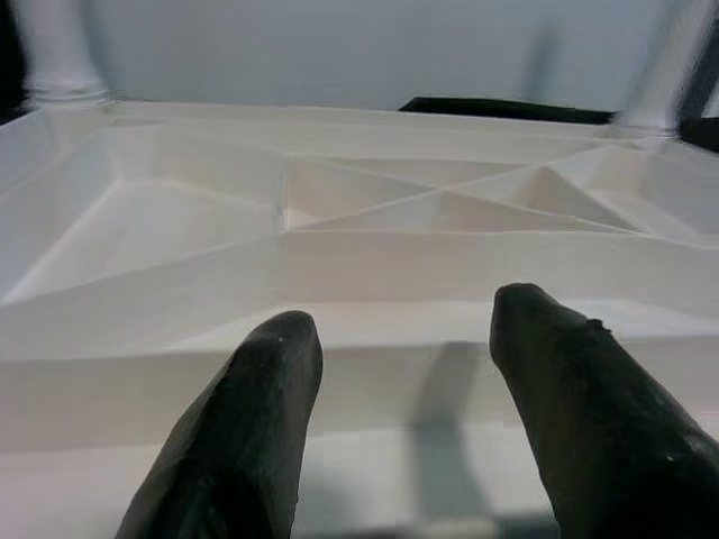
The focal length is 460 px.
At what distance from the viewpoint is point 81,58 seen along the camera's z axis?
30.5 centimetres

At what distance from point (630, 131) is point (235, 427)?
0.433 m

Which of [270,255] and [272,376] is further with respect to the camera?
[270,255]

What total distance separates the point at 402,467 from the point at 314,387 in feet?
0.155

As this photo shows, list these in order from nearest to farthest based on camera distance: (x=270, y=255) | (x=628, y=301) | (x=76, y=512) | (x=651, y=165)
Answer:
(x=76, y=512), (x=270, y=255), (x=628, y=301), (x=651, y=165)

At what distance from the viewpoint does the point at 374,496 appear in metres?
0.118

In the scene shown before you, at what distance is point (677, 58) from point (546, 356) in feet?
1.354

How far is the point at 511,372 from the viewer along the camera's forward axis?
0.094 meters

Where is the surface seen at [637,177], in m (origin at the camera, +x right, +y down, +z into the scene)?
(0.213, -0.071, 0.355)

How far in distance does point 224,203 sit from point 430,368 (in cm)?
18.9

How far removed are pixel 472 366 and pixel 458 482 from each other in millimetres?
31

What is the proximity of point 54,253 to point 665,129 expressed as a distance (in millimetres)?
452

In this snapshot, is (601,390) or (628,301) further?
(628,301)

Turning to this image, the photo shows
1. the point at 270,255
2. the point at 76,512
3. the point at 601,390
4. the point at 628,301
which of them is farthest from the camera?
the point at 628,301

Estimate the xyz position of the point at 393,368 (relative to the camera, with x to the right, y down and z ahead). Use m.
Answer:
(0.008, 0.027, 0.123)

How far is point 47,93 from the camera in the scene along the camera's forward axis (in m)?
0.302

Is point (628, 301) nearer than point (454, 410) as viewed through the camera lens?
No

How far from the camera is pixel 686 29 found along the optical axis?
361 millimetres

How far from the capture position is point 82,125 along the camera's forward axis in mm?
300

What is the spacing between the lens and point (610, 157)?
36.7 centimetres

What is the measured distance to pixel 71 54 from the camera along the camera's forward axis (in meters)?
0.301

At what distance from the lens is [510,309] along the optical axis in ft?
0.318

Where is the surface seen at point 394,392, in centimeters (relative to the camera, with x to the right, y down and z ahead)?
(0.9, 3.5, 12.8)
